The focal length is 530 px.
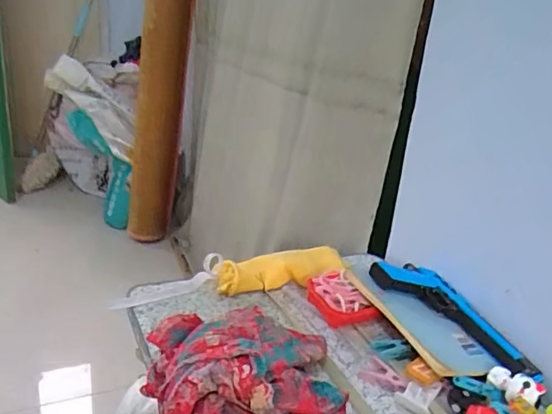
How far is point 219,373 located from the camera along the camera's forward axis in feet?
1.497

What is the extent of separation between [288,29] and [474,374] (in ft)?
2.602

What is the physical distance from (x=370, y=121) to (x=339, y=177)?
0.386ft

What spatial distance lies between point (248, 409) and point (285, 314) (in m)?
0.223

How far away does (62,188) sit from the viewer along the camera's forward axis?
216.0cm

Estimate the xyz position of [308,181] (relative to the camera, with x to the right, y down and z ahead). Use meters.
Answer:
(0.060, -0.046, 0.957)

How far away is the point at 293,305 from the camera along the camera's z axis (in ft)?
2.227

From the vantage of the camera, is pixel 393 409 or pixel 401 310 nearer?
pixel 393 409

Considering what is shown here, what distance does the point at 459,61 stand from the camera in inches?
27.36

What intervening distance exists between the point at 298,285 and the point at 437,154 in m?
0.279

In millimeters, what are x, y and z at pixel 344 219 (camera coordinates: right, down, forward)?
(121, 21, 927)

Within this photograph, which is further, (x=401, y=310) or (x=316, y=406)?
(x=401, y=310)

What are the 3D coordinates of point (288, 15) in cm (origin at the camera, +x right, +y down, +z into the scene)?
(2.6, -38.7, 106.7)

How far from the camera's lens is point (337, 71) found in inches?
33.30

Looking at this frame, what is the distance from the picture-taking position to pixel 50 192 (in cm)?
211.4

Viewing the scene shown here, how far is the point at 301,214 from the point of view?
3.165 ft

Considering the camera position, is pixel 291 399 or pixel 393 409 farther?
pixel 393 409

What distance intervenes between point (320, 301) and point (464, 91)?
0.344 metres

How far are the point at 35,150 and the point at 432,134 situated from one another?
191.8cm

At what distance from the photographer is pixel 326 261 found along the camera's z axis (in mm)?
742

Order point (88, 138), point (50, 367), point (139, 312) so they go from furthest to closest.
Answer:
1. point (50, 367)
2. point (88, 138)
3. point (139, 312)

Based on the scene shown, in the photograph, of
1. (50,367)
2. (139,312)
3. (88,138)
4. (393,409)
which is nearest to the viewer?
(393,409)

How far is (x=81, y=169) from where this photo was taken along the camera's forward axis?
6.834 ft
